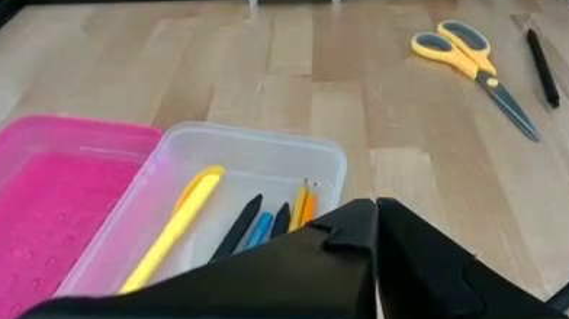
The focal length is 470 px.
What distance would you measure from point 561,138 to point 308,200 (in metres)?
0.220

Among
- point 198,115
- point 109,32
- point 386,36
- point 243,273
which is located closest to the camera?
point 243,273

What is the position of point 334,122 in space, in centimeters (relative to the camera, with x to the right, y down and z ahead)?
(4.4, -3.3, 41.0)

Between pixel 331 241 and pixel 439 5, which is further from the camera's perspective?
pixel 439 5

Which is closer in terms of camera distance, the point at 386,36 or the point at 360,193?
the point at 360,193

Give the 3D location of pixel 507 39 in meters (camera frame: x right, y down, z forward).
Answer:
(0.246, -0.132, 0.497)

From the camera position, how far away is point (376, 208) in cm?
9.9

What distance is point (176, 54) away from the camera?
517mm

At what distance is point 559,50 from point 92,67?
1.634ft

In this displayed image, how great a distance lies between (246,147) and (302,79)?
0.143m

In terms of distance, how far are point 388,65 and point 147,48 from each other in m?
0.268

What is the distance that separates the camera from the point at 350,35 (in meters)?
0.524

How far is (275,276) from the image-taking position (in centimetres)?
6.3

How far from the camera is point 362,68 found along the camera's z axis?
470 mm

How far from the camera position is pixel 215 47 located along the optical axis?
0.523 metres

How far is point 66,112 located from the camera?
1.471ft

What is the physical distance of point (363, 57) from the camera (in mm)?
487
